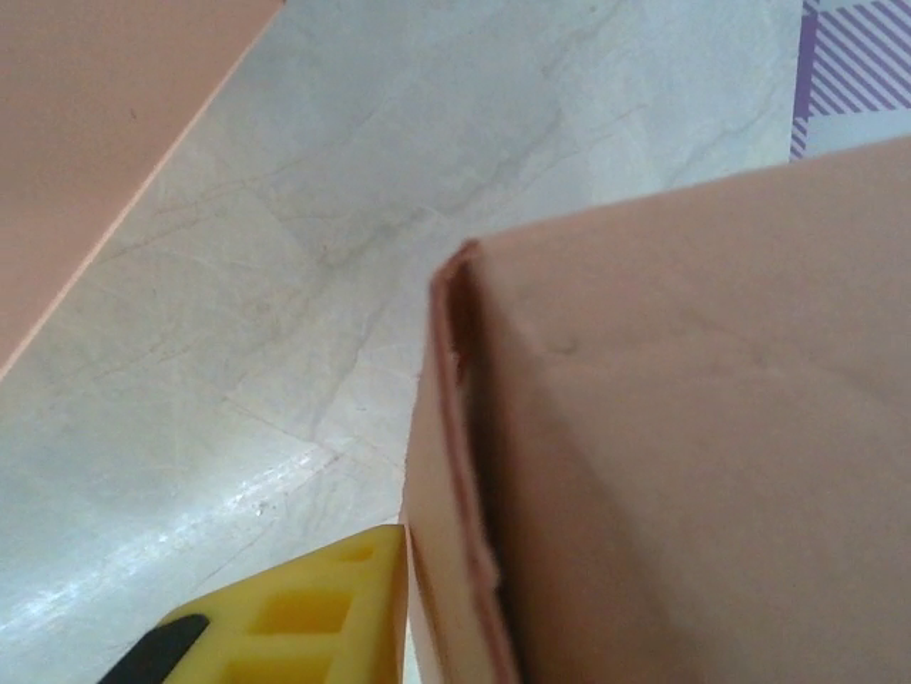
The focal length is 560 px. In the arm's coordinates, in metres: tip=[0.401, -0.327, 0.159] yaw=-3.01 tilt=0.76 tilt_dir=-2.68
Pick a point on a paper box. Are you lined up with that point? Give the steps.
Paper box: at (106, 79)
Going straight down, the gripper lands at: (184, 382)
Gap right in the image ~ -0.022 m
Gap up in the image ~ 0.086 m
Image right, in the arm's axes = (cos(yaw), sin(yaw)) = (cos(-3.01), sin(-3.01)) = (-0.991, -0.131)
Image up, in the arm's axes = (-sin(yaw), cos(yaw)) = (0.131, -0.991)
Move = gap right * image right + gap up * image up = -0.022 * (-0.991, -0.131) + 0.086 * (0.131, -0.991) = (0.033, -0.082) m
Target = tip + move = (0.401, -0.327) + (0.033, -0.082) = (0.434, -0.409) m
Length of the move = sqrt(0.033**2 + (-0.082)**2) = 0.088 m
Lined up (within 0.02 m)? 0.088 >= 0.02, so no
